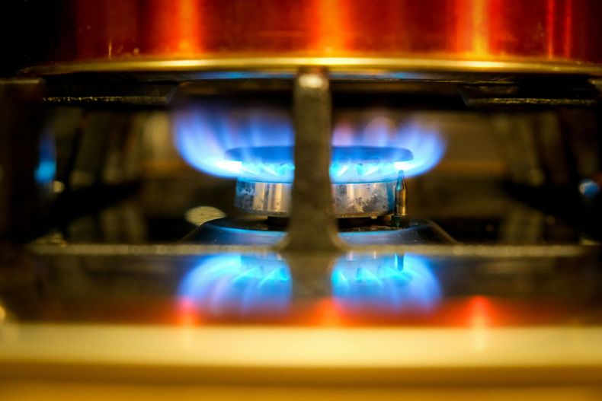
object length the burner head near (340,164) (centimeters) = 7
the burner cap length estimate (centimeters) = 7
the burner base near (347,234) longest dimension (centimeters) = 10
